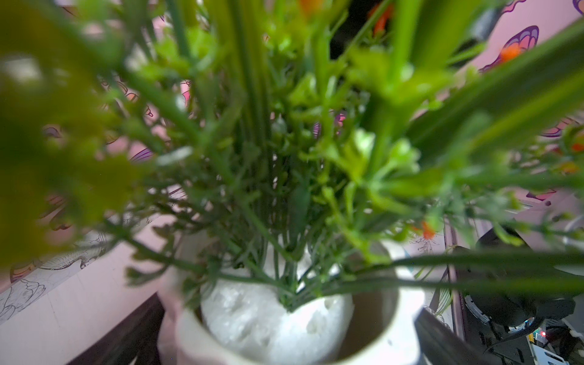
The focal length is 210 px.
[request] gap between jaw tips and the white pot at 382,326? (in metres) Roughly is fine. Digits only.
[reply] 0.04
